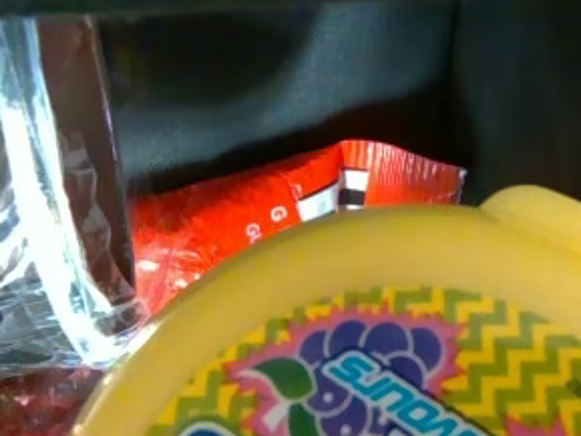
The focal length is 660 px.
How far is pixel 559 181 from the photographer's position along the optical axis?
112mm

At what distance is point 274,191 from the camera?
0.148 metres

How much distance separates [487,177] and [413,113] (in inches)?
1.07

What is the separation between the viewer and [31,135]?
73mm

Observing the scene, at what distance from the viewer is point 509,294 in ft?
0.219

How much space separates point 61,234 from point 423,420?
1.75 inches

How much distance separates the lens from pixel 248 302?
0.239 feet

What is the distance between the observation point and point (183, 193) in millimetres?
155

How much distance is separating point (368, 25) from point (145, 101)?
50mm

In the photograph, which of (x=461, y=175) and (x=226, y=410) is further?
(x=461, y=175)

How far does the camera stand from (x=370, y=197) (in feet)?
0.482

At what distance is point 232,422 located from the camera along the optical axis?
0.230ft

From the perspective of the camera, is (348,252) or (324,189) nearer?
(348,252)

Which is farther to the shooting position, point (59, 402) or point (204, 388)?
point (59, 402)

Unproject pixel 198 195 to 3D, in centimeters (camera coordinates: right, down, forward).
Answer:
(-2.0, -0.5, 15.3)

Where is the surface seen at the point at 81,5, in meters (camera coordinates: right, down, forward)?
(-0.014, -0.014, 0.047)

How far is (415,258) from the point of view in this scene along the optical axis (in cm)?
7.0

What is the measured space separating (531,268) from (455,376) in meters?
0.014

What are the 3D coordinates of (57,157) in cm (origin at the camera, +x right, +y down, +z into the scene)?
(-2.4, -0.6, 7.4)
